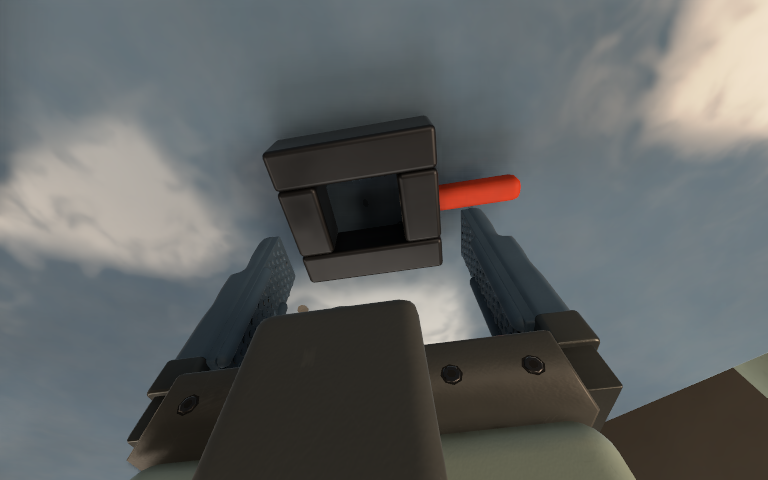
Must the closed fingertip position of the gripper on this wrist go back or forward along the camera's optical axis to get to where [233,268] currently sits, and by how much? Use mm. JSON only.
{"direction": "forward", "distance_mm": 64}

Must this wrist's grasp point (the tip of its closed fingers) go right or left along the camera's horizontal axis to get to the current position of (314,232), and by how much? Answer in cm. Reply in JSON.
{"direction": "left", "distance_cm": 3.6}

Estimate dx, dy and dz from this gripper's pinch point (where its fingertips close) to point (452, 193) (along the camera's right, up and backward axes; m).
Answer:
(0.045, 0.029, -0.009)

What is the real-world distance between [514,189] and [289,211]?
0.129 metres

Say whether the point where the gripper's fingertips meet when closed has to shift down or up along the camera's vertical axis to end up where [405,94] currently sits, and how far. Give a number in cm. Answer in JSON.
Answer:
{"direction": "up", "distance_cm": 8.2}

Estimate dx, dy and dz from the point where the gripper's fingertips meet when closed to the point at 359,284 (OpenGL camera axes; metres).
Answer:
(-0.014, -0.033, -0.076)

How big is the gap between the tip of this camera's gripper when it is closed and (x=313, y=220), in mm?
39

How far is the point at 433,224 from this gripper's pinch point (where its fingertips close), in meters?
0.040

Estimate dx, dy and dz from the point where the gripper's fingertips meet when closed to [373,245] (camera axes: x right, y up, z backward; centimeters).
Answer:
(-0.1, -0.1, -2.6)

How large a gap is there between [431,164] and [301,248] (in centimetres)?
9.2

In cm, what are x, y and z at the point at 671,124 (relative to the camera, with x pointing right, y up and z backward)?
(16.9, 6.8, -17.1)

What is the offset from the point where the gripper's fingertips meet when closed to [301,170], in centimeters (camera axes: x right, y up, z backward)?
(-3.7, 3.9, 0.6)

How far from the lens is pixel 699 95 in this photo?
0.534ft

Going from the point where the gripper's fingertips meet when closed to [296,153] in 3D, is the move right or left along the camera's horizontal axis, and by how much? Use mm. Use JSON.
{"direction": "left", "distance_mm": 38}

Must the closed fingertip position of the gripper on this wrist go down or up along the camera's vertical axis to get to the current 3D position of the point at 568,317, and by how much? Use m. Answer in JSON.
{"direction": "down", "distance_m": 0.019}

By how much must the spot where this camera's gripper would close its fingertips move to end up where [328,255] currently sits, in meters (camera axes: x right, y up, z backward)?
(-0.029, -0.007, -0.026)

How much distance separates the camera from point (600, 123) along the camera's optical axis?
0.170 m

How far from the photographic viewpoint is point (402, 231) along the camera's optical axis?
0.192 meters

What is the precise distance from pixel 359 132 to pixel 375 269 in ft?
0.279

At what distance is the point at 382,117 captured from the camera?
0.165 metres
